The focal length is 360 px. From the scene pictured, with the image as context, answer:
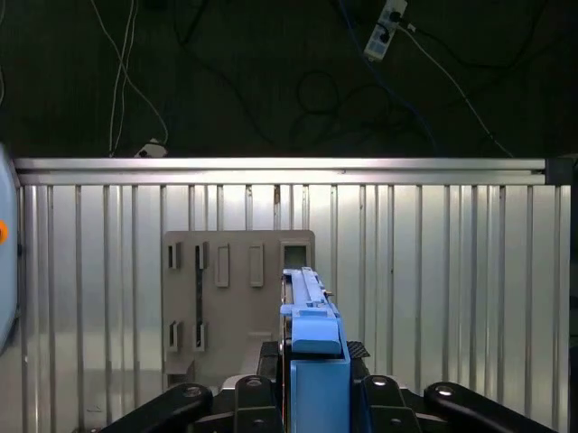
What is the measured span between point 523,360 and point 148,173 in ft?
1.93

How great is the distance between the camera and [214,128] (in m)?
1.28

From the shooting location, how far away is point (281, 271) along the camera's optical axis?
1.589 ft

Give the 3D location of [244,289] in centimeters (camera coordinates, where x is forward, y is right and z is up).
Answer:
(49.0, -5.8, -9.4)

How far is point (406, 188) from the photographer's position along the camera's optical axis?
1.640 feet

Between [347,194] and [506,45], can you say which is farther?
[506,45]

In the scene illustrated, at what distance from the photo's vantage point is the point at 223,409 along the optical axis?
0.11 m

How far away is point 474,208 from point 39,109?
1.46 meters

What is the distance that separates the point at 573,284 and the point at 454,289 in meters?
0.17

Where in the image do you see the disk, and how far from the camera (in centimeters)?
(312, 338), 12.9 centimeters

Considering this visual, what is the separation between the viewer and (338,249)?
1.643ft

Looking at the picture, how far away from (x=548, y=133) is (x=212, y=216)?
1369 mm

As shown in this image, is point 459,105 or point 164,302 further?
point 459,105

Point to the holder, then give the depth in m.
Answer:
(230, 297), 0.491 m

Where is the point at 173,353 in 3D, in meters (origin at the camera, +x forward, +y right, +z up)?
(0.492, -0.156, -0.183)

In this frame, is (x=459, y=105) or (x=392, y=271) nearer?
(x=392, y=271)

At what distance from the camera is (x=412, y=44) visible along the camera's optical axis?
129.4 cm

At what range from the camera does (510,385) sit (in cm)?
50.1

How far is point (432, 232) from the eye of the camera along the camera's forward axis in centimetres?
50.1
